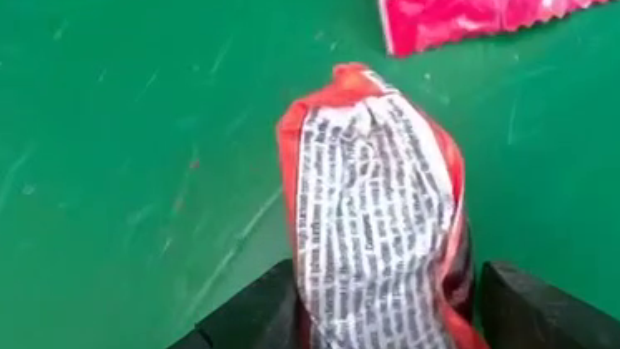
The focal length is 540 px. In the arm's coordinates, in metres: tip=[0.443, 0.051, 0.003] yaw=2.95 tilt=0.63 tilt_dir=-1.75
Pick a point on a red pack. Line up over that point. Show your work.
Red pack: pixel (394, 344)
Spot straight below the gripper: (408, 292)
Gap right in the image: about -0.004 m
Gap up in the image: about -0.011 m
Image right, in the arm's axes = (cos(yaw), sin(yaw)) = (cos(2.95), sin(2.95)) = (-0.982, 0.190)
Image up, in the arm's axes = (-sin(yaw), cos(yaw)) = (-0.190, -0.982)
Move = gap right * image right + gap up * image up = -0.004 * (-0.982, 0.190) + (-0.011) * (-0.190, -0.982) = (0.006, 0.010) m
New position = tip + move = (0.443, 0.051) + (0.006, 0.010) = (0.449, 0.061) m
Distance to move = sqrt(0.006^2 + 0.010^2) = 0.012 m
Lined up before the move (within 0.02 m)? 0.012 < 0.02, so yes
